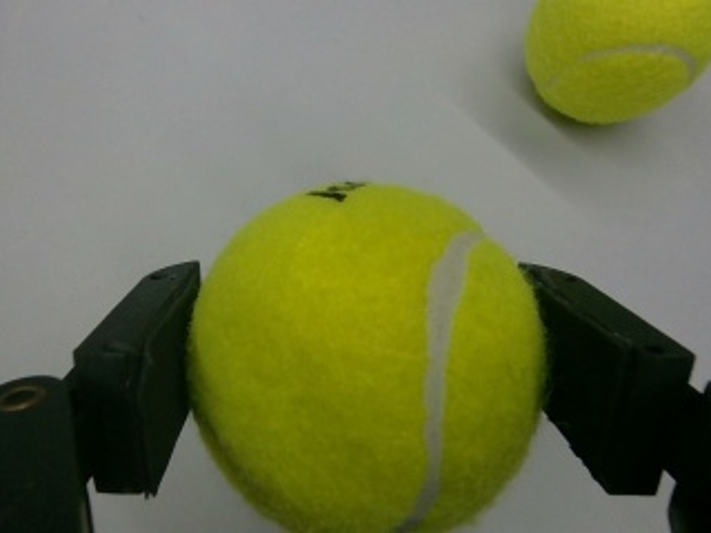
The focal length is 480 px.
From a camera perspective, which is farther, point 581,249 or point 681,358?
point 581,249

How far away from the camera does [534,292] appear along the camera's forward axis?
93mm

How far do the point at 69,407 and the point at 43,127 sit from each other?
0.573 feet

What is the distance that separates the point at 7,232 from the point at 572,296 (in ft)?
0.616

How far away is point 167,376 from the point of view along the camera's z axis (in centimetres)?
7.3

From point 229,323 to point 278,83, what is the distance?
164 millimetres

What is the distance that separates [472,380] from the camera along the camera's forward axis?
0.069m

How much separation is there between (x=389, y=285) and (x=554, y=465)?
0.437 ft

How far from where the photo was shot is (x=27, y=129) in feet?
0.609

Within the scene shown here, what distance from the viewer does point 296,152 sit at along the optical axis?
198 millimetres

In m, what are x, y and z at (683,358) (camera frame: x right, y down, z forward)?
(0.045, 0.013, 0.071)

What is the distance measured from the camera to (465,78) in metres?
0.223

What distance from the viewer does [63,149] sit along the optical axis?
18.4cm

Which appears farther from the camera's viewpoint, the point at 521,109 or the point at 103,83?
the point at 521,109

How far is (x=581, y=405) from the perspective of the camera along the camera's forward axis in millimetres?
81

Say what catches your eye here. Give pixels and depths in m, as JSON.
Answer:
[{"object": "yellow tennis ball", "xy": [369, 360], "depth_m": 0.065}]

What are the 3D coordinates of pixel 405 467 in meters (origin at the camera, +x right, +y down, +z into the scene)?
(0.007, 0.028, 0.067)

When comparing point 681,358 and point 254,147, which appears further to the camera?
point 254,147
